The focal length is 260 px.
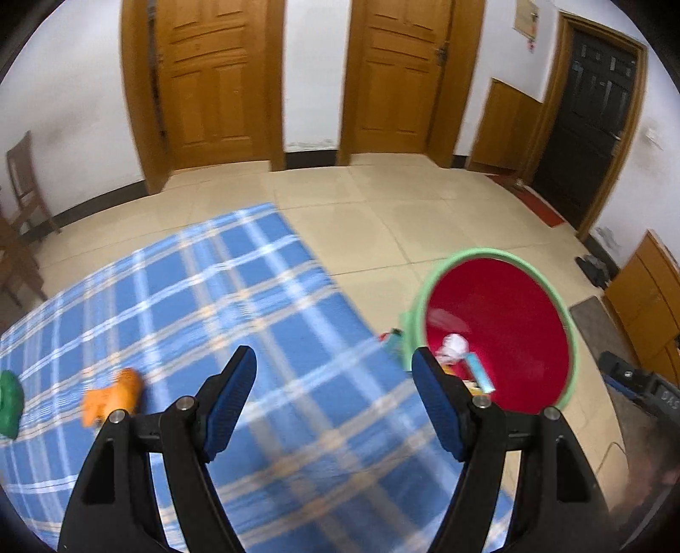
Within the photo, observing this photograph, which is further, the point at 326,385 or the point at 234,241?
the point at 234,241

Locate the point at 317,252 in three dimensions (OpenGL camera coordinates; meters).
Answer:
(-0.082, 0.124, -1.099)

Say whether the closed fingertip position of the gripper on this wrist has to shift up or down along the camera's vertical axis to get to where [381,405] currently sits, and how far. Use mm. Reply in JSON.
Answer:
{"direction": "down", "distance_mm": 58}

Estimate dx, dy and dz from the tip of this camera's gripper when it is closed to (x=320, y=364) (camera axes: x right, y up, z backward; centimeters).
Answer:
(-1.2, -3.1, -6.9)

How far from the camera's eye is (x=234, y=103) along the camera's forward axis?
135.2 cm

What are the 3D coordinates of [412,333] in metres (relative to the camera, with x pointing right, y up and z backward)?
(0.083, -0.057, -0.276)

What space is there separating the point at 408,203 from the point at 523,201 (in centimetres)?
123.2

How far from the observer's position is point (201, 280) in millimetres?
247

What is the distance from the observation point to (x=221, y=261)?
267 millimetres

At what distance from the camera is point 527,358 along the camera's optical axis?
1.091 ft

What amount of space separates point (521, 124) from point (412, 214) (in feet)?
5.410

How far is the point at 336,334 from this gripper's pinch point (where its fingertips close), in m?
0.088

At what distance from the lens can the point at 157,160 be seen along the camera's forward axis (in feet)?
4.389

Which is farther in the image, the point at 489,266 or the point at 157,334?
the point at 489,266

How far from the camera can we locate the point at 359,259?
1085 millimetres

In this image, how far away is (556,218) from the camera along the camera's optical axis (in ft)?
5.388

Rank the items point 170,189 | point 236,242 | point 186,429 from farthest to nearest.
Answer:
point 170,189, point 236,242, point 186,429

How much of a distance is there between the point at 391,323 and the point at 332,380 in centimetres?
72.3

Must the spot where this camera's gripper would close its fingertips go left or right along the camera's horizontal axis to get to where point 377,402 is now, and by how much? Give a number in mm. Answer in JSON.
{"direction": "right", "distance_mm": 31}

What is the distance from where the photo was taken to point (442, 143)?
5.923 ft

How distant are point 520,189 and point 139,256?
2.608 m

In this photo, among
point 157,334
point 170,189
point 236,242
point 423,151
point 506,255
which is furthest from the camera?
point 423,151

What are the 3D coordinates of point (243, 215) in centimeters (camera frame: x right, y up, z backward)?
(-12.5, 8.8, -32.6)

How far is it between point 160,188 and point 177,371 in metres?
1.817

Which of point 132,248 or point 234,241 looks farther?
point 132,248

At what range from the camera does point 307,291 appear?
247mm

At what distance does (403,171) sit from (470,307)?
1584 millimetres
